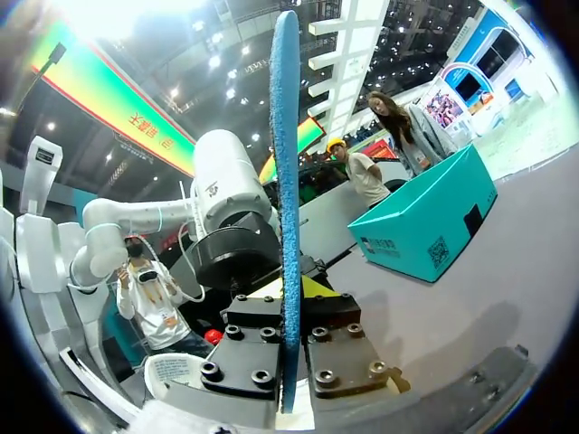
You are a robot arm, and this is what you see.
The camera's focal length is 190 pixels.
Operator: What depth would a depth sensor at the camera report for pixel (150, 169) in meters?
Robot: 4.77 metres.
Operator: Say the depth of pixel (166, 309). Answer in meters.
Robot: 0.96 metres.
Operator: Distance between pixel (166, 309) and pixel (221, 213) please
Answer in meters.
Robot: 1.28 metres.
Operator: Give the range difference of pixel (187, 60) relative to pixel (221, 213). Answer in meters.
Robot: 3.22 metres.
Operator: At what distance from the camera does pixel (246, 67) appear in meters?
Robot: 4.55 metres.
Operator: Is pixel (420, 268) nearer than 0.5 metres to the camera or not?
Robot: Yes.
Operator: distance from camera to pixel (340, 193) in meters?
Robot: 2.60 metres.
